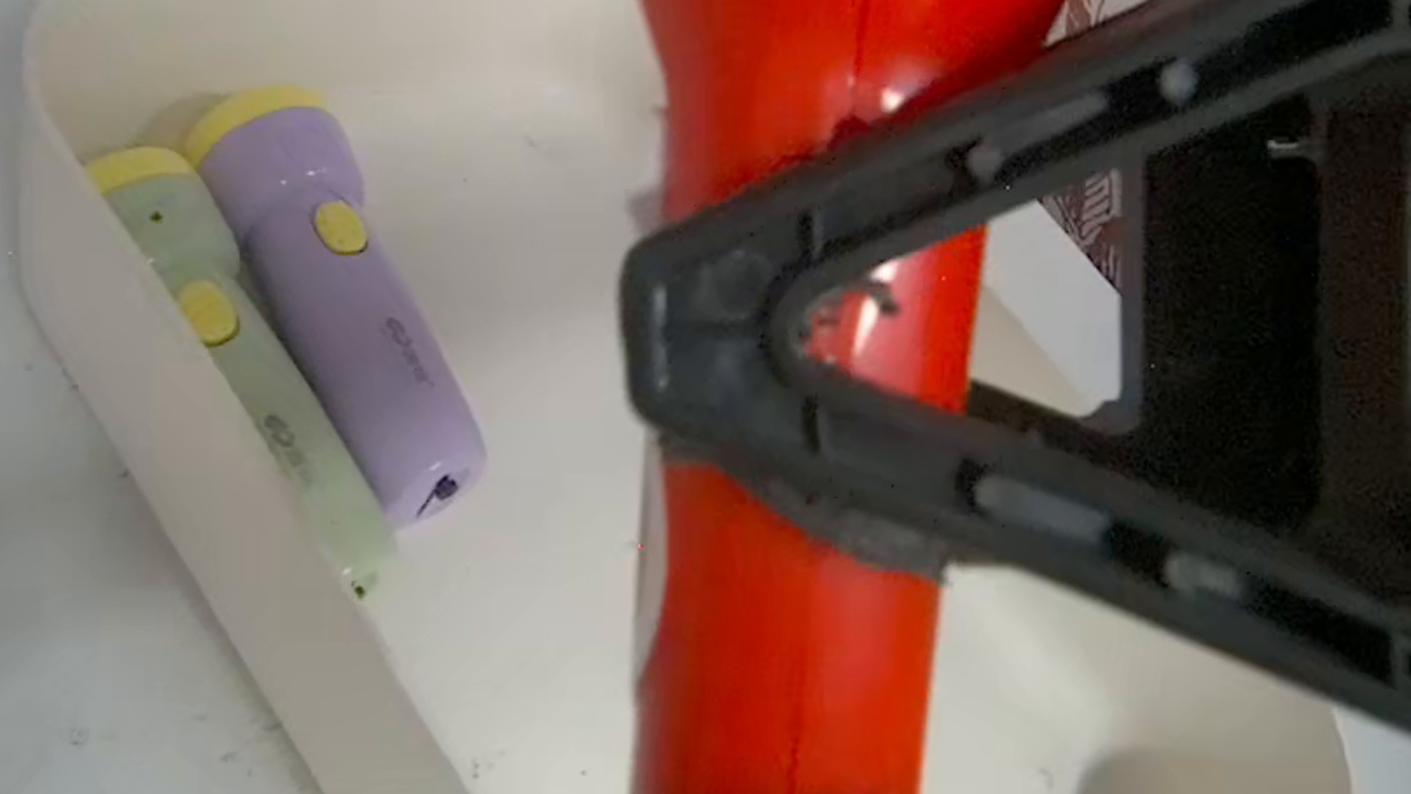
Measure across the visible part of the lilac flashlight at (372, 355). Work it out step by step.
Actual span ≈ 12.3 cm
Edge pixels: (238, 94), (448, 503)
Span in the image = √((448 − 238)² + (503 − 94)²) = 460 px
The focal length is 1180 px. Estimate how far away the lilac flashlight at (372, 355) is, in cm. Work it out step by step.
Distance = focal length × actual span / span in the image = 1180 × 12.3 / 460 = 31.6 cm
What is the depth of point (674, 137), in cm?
11.4
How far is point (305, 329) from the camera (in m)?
0.31
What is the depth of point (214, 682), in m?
0.28
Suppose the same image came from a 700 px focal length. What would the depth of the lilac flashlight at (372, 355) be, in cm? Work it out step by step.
Distance = focal length × actual span / span in the image = 700 × 12.3 / 460 = 18.7 cm
